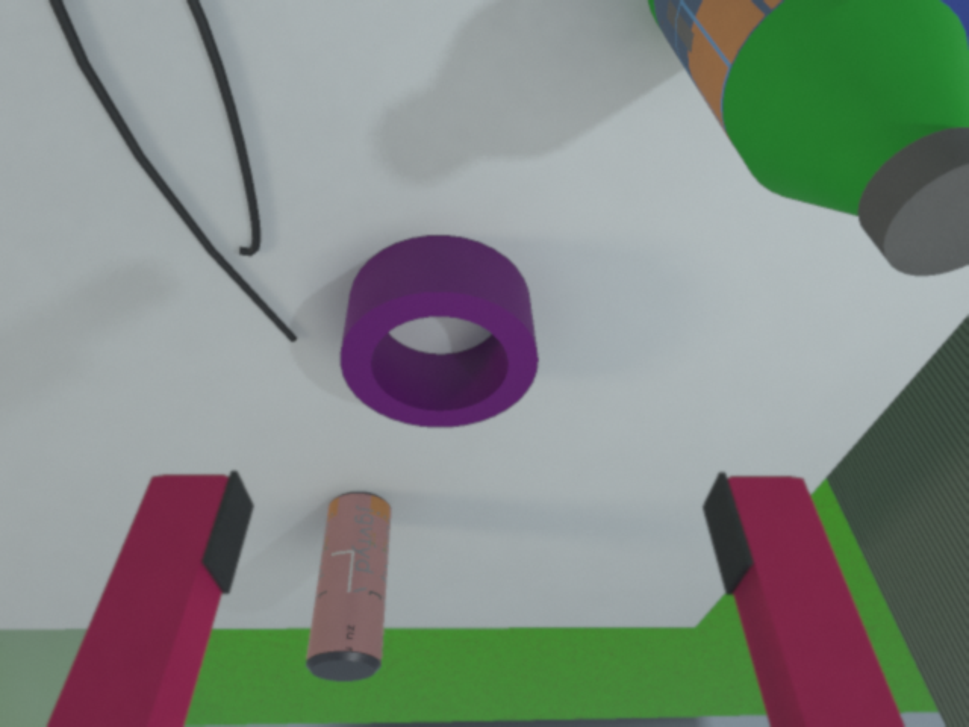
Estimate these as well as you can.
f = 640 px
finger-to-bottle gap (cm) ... 12.4
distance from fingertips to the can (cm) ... 38.8
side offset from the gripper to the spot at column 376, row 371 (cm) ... 6.0 left
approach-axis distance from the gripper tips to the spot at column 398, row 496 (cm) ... 22.4
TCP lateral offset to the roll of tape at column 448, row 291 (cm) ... 1.6 left
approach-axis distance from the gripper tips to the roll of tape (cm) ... 17.7
